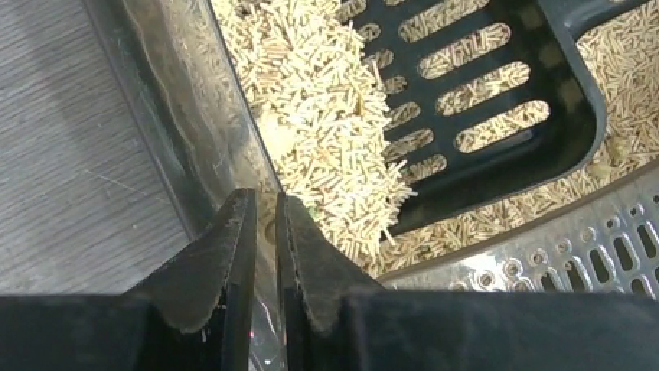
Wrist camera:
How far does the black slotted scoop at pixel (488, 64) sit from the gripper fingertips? About 0.096 m.
